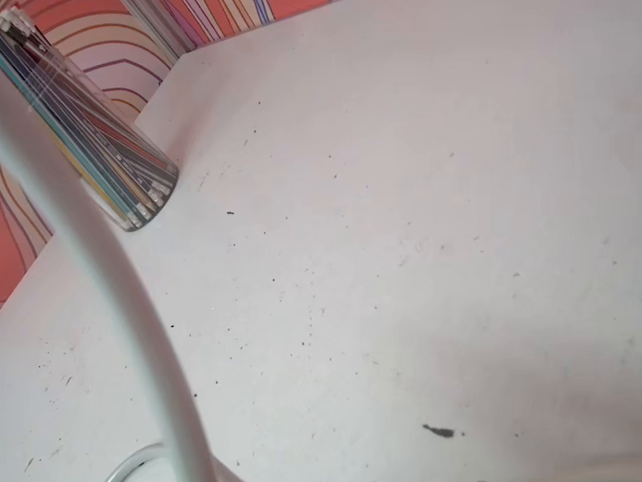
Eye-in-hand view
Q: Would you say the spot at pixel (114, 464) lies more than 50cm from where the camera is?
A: no
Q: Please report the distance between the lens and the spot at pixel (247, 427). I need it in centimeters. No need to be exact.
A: 21cm
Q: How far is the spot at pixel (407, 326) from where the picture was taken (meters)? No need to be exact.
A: 0.20m
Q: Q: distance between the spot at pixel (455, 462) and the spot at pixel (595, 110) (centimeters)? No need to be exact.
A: 16cm
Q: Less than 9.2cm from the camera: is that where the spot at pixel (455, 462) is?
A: no
